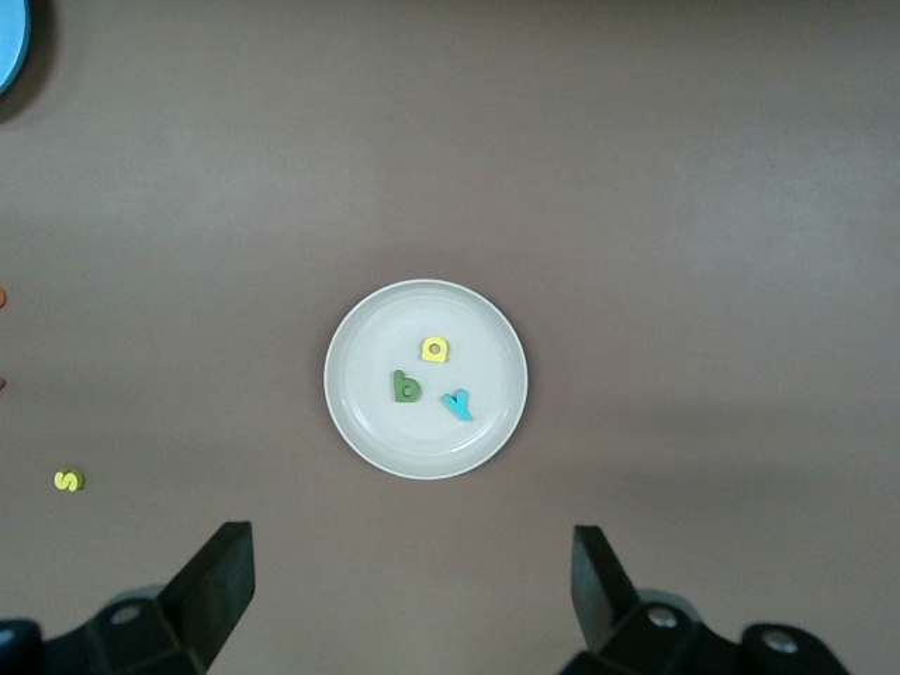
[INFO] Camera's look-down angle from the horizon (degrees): 83 deg
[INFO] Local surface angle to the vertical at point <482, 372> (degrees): 86 deg
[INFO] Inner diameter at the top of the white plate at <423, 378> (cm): 18.8cm
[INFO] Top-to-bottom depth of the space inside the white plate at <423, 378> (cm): 1.8cm
